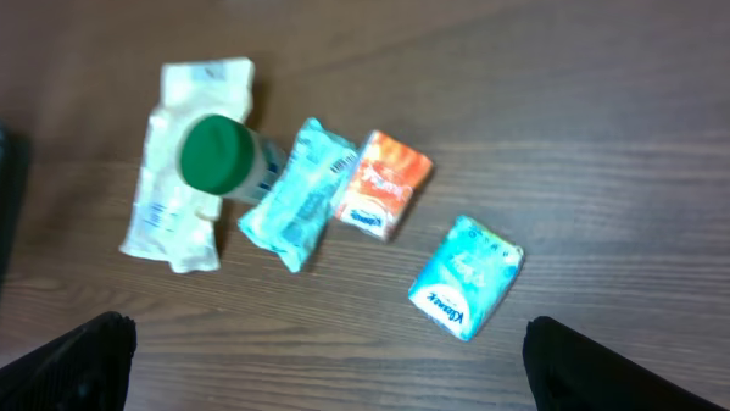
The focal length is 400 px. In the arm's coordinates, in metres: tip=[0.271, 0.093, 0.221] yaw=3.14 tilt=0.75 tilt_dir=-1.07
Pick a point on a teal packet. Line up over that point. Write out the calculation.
Teal packet: pixel (460, 287)
Where the gripper would land: (456, 297)
Gap right in the image ≈ 0.003 m
Gap up in the image ≈ 0.006 m
Image right, in the arm's axes = (cos(yaw), sin(yaw)) = (cos(3.14), sin(3.14)) = (-1.000, 0.002)
Image up, in the arm's axes = (-sin(yaw), cos(yaw)) = (-0.002, -1.000)
Move = gap right × image right + gap up × image up = 0.003 × (-1.000, 0.002) + 0.006 × (-0.002, -1.000) = (-0.003, -0.006) m
Goal = tip + move = (0.271, 0.093) + (-0.003, -0.006) = (0.268, 0.087) m
Distance to move = √((-0.003)² + (-0.006)²) = 0.007 m
Lined up to begin with (within 0.02 m)? 0.007 < 0.02, so yes
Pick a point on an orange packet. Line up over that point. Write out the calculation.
Orange packet: pixel (393, 168)
Where the gripper would land: (456, 297)
Gap right in the image ≈ -0.041 m
Gap up in the image ≈ 0.094 m
Image right, in the arm's axes = (cos(yaw), sin(yaw)) = (cos(3.14), sin(3.14)) = (-1.000, 0.002)
Image up, in the arm's axes = (-sin(yaw), cos(yaw)) = (-0.002, -1.000)
Move = gap right × image right + gap up × image up = -0.041 × (-1.000, 0.002) + 0.094 × (-0.002, -1.000) = (0.041, -0.094) m
Goal = tip + move = (0.271, 0.093) + (0.041, -0.094) = (0.312, -0.001) m
Distance to move = √(0.041² + (-0.094)²) = 0.103 m
Lined up to begin with (within 0.02 m)? 0.103 ≥ 0.02, so no
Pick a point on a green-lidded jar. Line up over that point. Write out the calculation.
Green-lidded jar: pixel (230, 160)
Where the gripper would land: (456, 297)
Gap right in the image ≈ -0.161 m
Gap up in the image ≈ 0.103 m
Image right, in the arm's axes = (cos(yaw), sin(yaw)) = (cos(3.14), sin(3.14)) = (-1.000, 0.002)
Image up, in the arm's axes = (-sin(yaw), cos(yaw)) = (-0.002, -1.000)
Move = gap right × image right + gap up × image up = -0.161 × (-1.000, 0.002) + 0.103 × (-0.002, -1.000) = (0.161, -0.103) m
Goal = tip + move = (0.271, 0.093) + (0.161, -0.103) = (0.432, -0.010) m
Distance to move = √(0.161² + (-0.103)²) = 0.191 m
Lined up to begin with (within 0.02 m)? 0.191 ≥ 0.02, so no
